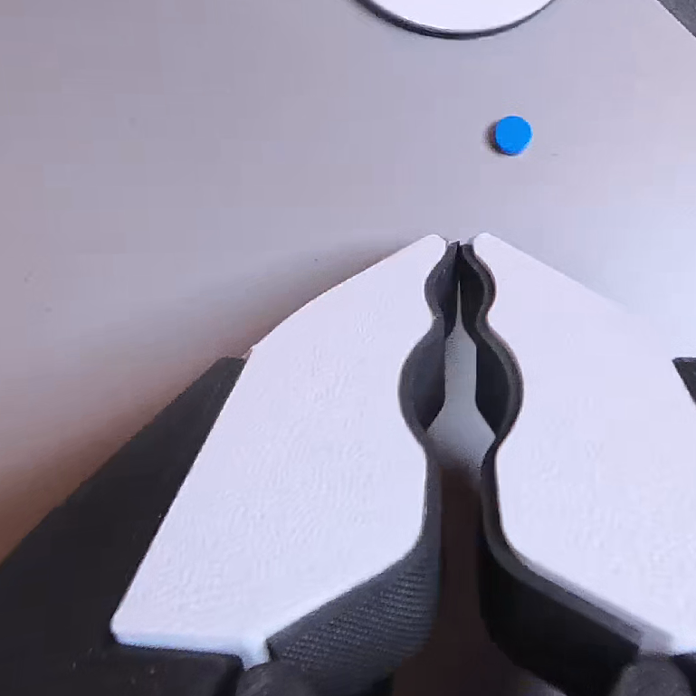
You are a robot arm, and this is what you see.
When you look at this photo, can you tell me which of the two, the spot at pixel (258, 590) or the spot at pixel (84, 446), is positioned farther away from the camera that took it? spot at pixel (84, 446)
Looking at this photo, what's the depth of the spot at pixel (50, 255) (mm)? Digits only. 160
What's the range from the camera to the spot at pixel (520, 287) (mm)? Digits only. 106
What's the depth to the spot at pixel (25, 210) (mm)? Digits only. 161
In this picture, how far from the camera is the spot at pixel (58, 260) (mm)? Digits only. 160
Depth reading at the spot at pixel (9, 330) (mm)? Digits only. 160
